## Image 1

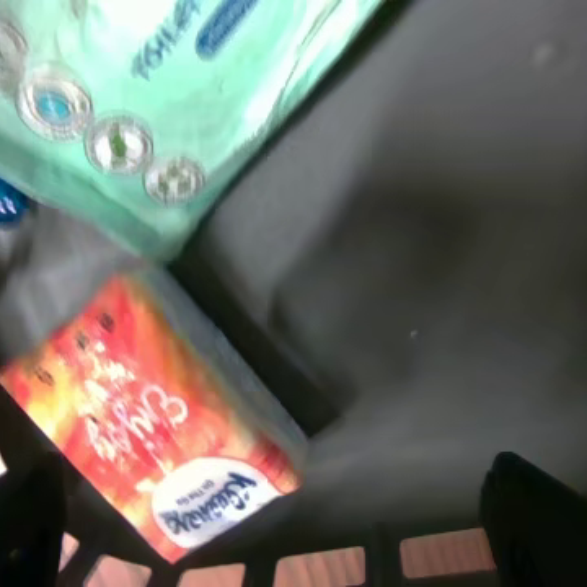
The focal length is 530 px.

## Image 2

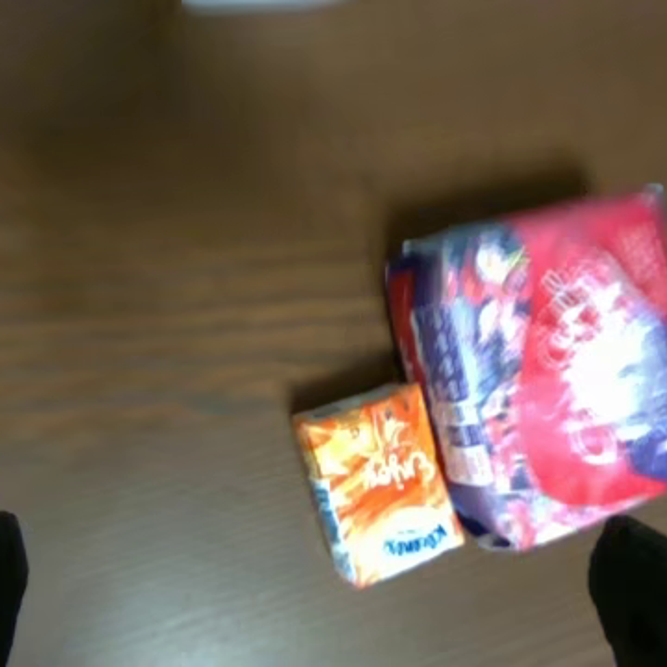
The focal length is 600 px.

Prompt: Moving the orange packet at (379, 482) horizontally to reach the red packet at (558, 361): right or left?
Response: right

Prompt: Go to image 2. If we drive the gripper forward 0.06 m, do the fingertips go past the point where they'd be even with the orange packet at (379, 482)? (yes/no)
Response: no

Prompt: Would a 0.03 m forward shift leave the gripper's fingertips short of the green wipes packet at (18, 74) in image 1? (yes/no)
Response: yes

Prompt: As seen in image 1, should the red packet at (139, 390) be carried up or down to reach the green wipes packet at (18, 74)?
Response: up

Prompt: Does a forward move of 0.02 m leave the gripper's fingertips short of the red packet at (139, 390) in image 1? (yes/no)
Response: yes

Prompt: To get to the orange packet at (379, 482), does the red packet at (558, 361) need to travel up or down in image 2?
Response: down

